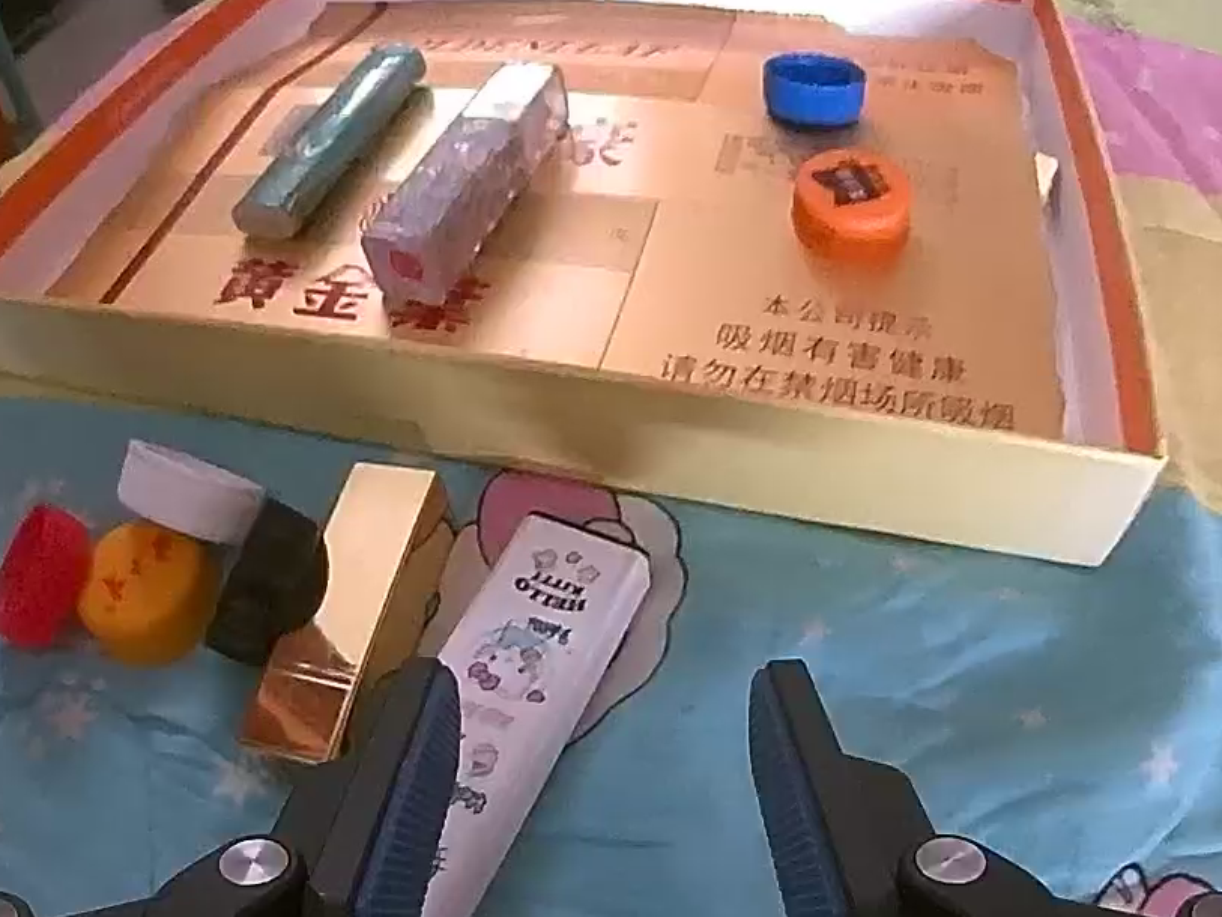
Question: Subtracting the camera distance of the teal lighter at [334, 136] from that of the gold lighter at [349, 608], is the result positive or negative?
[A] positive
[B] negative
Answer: B

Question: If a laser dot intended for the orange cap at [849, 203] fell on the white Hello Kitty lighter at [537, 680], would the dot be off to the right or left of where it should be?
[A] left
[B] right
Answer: A

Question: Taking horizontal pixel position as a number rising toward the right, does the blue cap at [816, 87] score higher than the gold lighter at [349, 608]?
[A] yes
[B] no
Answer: A

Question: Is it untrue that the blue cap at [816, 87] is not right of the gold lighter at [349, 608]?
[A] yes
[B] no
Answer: A

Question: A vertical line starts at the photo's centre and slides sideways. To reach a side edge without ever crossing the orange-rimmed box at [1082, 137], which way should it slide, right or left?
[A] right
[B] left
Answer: B

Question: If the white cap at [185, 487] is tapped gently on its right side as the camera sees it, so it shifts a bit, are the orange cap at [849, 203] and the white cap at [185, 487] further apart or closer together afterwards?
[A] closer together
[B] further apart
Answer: B

